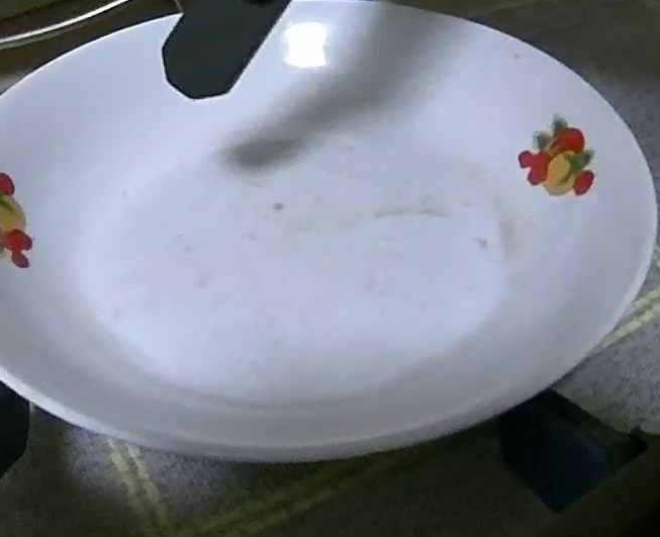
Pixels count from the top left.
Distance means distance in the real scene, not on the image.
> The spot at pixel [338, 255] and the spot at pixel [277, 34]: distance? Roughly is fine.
9 centimeters
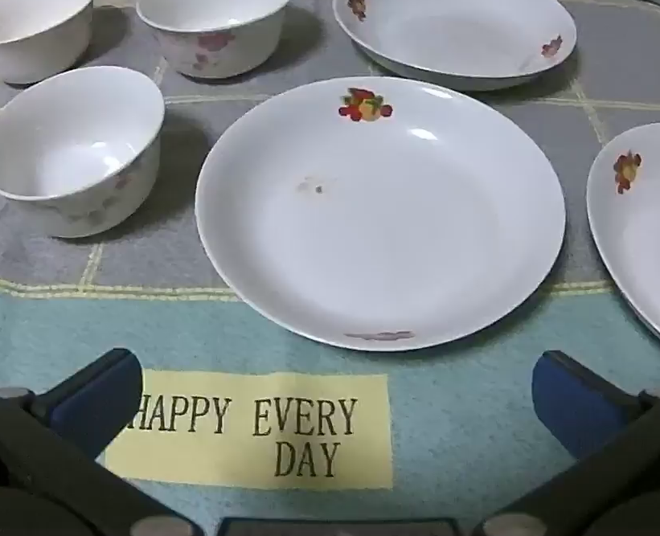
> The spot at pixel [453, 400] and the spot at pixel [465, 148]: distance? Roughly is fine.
15 centimeters
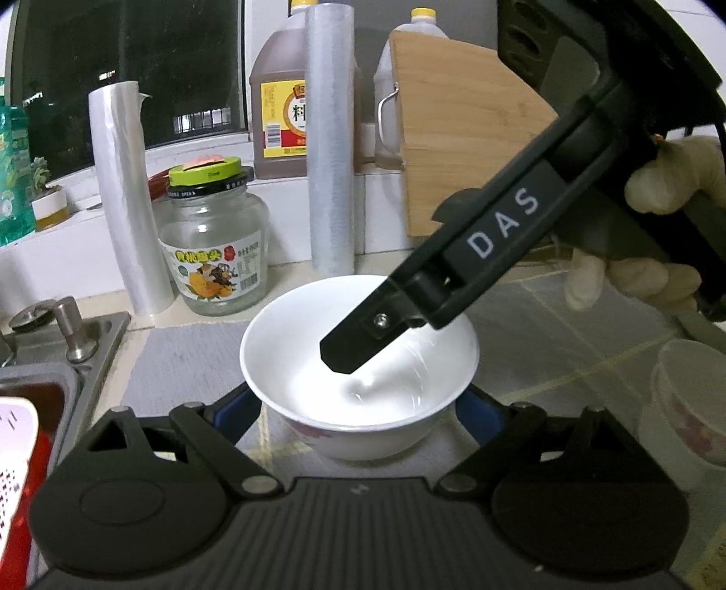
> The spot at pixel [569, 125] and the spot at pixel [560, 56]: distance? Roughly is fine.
6 centimeters
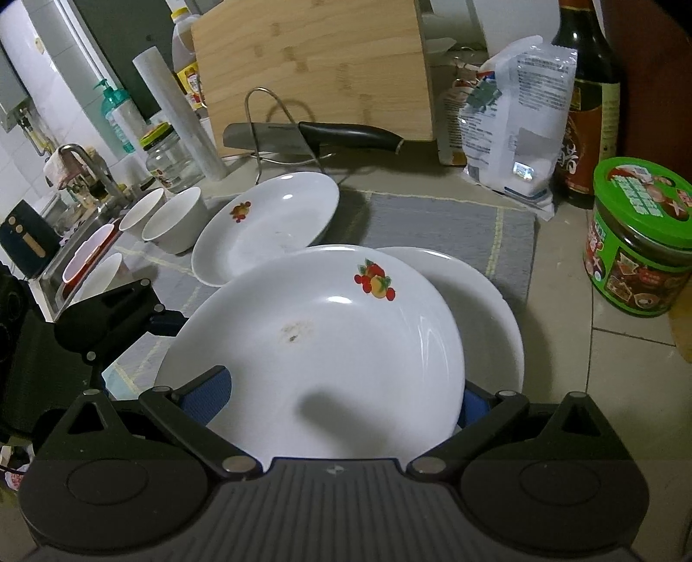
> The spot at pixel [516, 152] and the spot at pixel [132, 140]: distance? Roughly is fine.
75 centimeters
